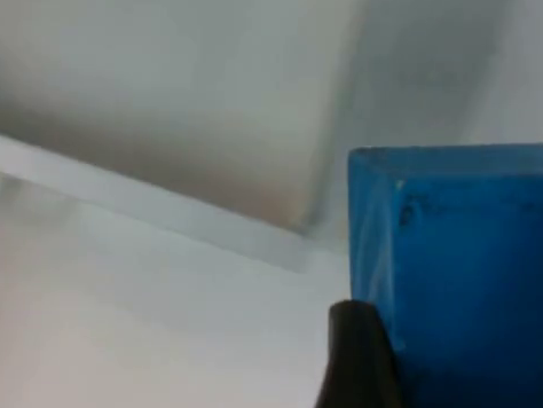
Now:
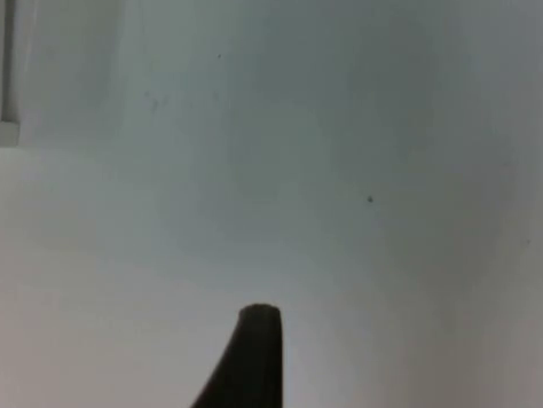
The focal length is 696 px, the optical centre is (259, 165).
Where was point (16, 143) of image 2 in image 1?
[291, 230]
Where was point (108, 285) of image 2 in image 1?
out of view
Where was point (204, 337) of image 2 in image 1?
out of view
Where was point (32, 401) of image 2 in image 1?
out of view
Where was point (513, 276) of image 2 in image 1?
out of view
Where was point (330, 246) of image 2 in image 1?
out of view
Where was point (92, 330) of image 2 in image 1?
out of view
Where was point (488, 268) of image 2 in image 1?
out of view
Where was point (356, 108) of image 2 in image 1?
out of view
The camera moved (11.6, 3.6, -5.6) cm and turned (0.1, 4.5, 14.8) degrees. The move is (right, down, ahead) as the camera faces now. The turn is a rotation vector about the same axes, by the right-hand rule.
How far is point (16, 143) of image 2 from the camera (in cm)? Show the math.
Match in image 1: (291, 230)
Lens distortion: small
Corrected for the turn = (291, 230) rotated by (-0.1, -4.5, -14.8) degrees = (253, 228)
Parallax in x = 253 - 16 = 237 px
Pixels from centre = 253 - 259 = -6 px
Depth = (focal length · move right - pixels from centre · move ahead) / parallax = (696 · 11.6 - (-6) · (-5.6)) / 237 = (8073.6 - 33.6) / 237 = 8040 / 237 = 33.9 cm
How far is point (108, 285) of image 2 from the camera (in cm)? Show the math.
Match in image 1: out of view, so can't triangulate
Depth ≈ 33.3 cm
